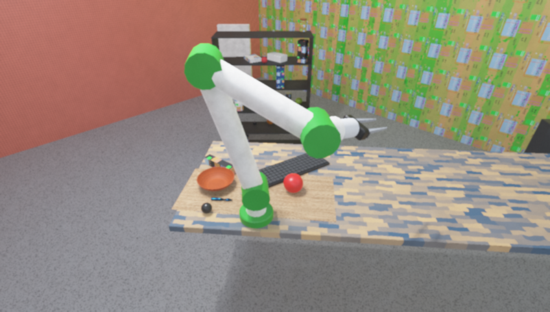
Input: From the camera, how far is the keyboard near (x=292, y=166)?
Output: Depth: 140 centimetres.
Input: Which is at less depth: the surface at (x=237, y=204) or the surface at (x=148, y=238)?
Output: The surface at (x=237, y=204) is closest.
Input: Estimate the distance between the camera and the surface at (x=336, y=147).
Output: Looks like 76 centimetres.
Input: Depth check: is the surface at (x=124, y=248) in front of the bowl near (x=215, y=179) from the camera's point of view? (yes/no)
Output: No.
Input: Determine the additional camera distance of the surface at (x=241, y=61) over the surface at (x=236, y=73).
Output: Just about 201 centimetres.
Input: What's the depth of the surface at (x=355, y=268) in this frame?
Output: Close to 199 centimetres.
